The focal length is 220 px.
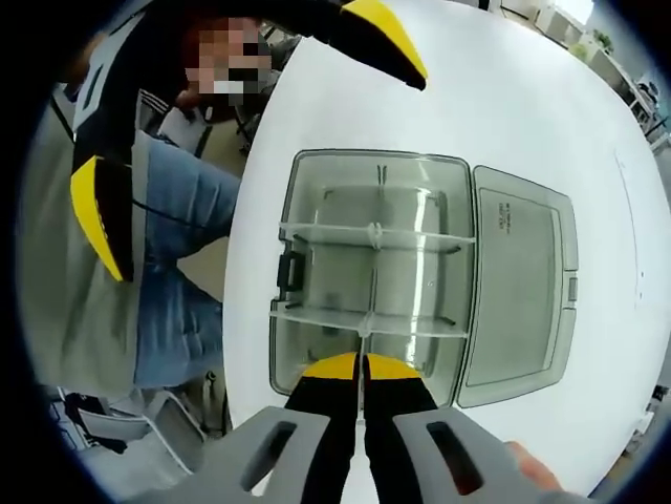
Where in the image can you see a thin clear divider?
(364, 334)

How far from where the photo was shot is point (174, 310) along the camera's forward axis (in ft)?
0.921

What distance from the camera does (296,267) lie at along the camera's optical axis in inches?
5.69

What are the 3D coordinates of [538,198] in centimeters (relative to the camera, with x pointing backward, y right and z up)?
(-13.1, 15.5, 4.7)

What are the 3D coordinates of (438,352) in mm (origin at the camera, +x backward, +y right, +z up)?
(-147, 65, -73)

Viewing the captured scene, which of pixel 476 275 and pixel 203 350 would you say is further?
pixel 203 350

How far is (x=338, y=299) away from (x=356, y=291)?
0.016 metres

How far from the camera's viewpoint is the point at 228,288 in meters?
0.181

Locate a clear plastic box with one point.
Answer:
(372, 278)

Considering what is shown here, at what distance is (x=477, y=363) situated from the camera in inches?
4.96

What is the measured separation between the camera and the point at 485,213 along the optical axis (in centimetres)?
13.5

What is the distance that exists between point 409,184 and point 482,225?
0.219 ft

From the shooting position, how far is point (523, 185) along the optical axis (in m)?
0.127

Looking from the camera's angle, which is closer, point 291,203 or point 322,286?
point 291,203

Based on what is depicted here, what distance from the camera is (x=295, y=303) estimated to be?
0.149 metres

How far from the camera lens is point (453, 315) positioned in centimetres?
13.5

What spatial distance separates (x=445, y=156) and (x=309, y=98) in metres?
0.173

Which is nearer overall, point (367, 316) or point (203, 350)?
point (367, 316)

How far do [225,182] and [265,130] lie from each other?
245mm
